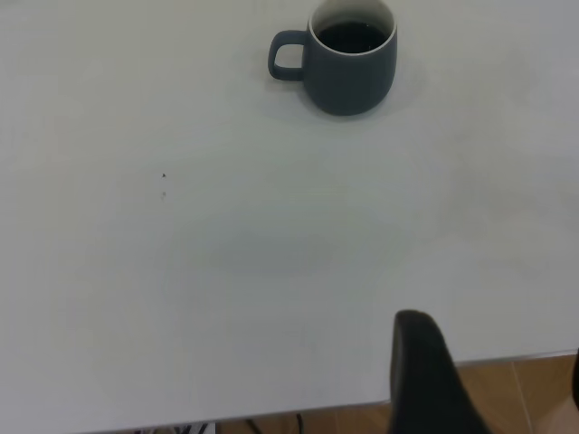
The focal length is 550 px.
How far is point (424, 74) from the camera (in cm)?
60.6
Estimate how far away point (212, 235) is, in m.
0.533
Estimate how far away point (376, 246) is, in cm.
52.0
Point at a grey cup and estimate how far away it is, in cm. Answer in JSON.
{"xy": [346, 83], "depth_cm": 53.2}
